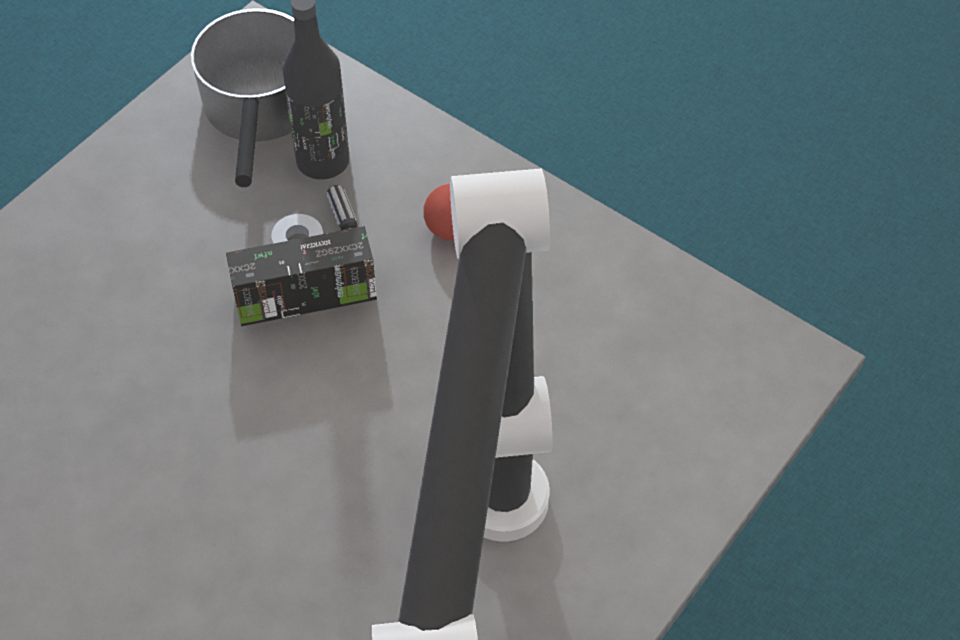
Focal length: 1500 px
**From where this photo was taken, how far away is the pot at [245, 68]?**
222 centimeters

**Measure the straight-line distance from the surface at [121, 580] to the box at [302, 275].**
43 centimeters

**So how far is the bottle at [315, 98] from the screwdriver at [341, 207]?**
16 centimeters

